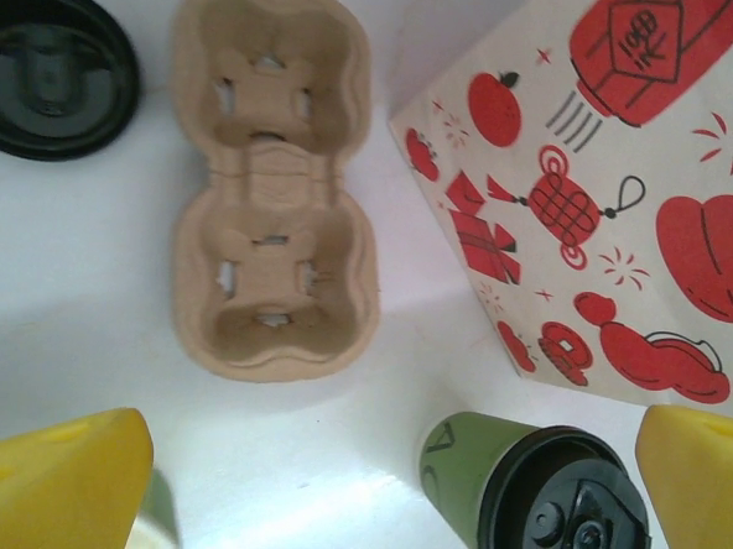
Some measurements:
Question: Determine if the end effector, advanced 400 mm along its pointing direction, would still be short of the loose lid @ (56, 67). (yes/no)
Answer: no

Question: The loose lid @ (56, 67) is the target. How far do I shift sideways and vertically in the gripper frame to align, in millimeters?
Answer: left by 178 mm; up by 49 mm

